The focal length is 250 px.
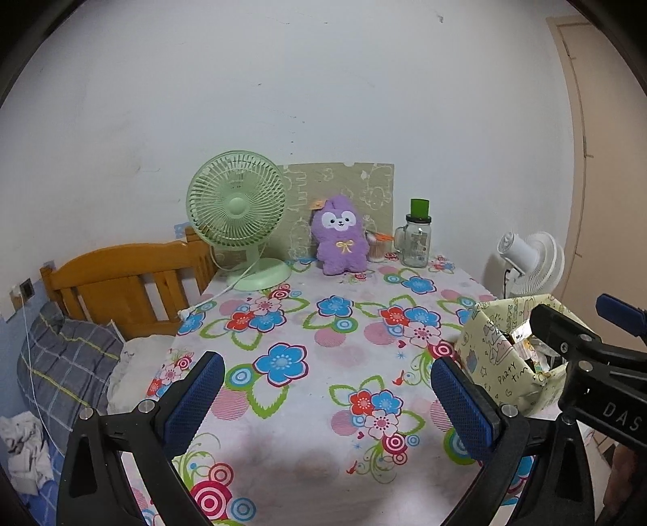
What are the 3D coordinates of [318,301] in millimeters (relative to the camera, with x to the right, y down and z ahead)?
(-15, 39, 525)

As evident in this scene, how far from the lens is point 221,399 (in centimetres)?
29.3

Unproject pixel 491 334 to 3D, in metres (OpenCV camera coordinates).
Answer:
(0.204, 0.064, 0.254)

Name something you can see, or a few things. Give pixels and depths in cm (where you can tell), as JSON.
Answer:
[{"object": "green fan", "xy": [237, 211], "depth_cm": 45.2}, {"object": "glass jar", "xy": [417, 243]}]

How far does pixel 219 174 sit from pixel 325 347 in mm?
380

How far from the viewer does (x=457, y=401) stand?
0.079 m

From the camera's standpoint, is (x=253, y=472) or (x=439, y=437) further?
(x=439, y=437)

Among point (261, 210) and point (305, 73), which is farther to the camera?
point (305, 73)

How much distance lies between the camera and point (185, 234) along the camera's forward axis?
66.0 centimetres

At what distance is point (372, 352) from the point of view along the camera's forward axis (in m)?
0.378

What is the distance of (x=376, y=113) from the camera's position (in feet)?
1.950

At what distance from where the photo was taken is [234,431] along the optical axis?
0.822 feet

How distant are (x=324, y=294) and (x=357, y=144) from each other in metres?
0.441

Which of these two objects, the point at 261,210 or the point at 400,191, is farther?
the point at 400,191

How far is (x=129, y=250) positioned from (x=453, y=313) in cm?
93.0

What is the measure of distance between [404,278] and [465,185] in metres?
0.445

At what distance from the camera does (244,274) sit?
0.587 meters

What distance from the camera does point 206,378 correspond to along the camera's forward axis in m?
0.088
